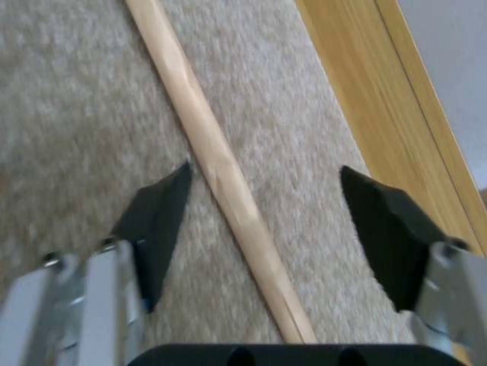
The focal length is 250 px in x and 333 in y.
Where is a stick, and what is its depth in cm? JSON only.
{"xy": [218, 168], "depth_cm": 13.1}
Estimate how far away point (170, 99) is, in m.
0.132
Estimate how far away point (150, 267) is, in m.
0.077
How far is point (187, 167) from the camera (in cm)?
12.1
